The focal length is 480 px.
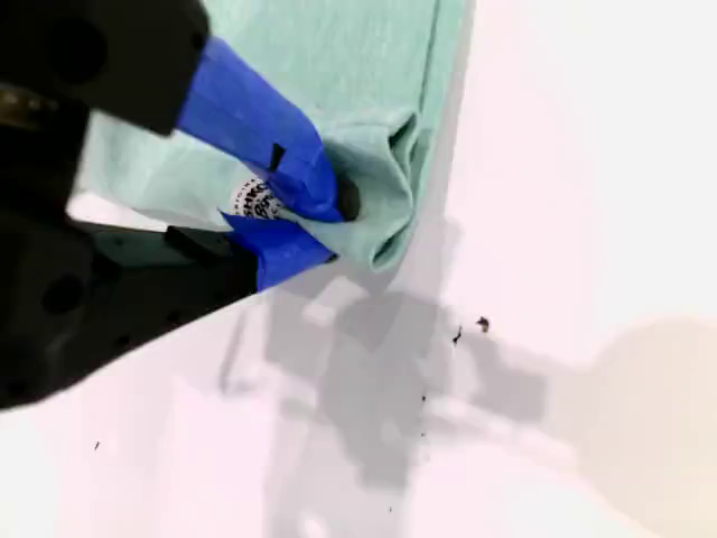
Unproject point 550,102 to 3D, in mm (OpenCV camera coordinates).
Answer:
(37, -39, 109)

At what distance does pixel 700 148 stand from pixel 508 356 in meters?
0.061

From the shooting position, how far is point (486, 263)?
11.8 cm

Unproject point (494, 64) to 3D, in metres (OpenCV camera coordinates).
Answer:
(0.026, -0.051, 0.116)

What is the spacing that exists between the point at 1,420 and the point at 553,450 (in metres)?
0.316

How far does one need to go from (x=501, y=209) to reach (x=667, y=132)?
0.036m

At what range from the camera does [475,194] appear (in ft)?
0.391

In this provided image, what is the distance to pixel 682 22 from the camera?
9.6 cm

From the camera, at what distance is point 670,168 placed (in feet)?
0.317

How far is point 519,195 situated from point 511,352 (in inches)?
1.61

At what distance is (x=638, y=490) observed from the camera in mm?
100

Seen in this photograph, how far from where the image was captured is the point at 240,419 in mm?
169

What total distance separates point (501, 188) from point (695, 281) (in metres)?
0.045

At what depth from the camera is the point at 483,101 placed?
11.8 centimetres

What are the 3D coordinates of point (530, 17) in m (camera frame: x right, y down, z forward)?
(0.033, -0.060, 0.111)

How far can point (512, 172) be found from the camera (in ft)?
0.374

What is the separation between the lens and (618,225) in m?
0.102

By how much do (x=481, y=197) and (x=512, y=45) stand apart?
0.039 meters
